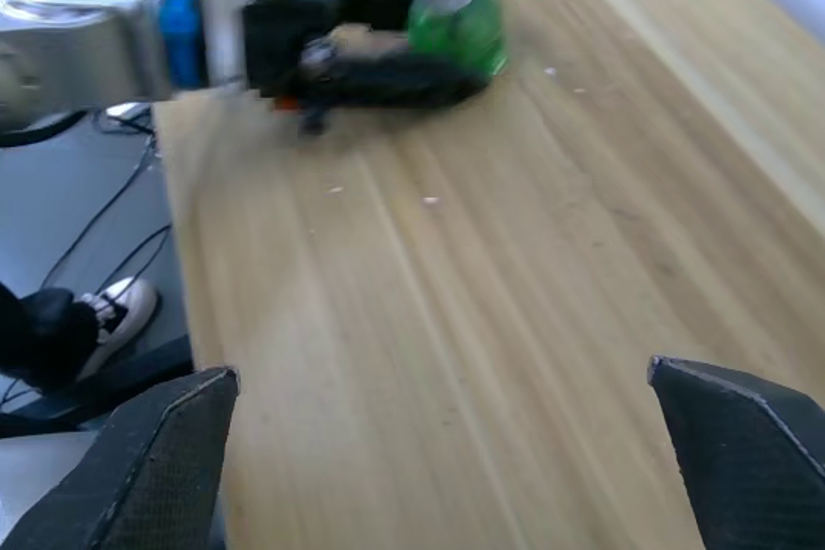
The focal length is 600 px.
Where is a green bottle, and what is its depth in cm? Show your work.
Position in the image: (454, 14)
Opposite edges: (410, 15), (500, 15)
Size in the image = 500 - 410 = 90 px
Real size ~ 4.5 cm
Depth = focal length * real size / size in the image = 600 * 4.5 / 90 = 30.0 cm
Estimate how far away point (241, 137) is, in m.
0.336
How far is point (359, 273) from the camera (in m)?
0.275
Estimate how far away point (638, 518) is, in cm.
20.2
